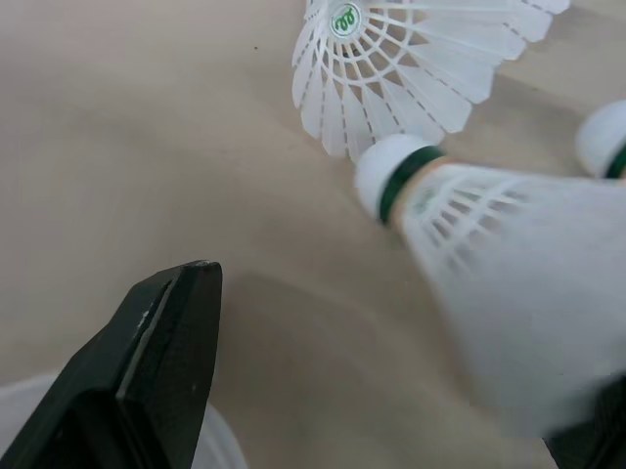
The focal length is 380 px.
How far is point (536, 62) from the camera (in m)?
0.127
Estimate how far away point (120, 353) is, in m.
0.059
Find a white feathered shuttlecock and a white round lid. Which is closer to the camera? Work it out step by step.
White feathered shuttlecock: at (385, 68), depth ≈ 12.5 cm
White round lid: at (381, 160), depth ≈ 9.8 cm
Depths: 9.8 < 12.5
Answer: white round lid
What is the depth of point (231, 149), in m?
0.122
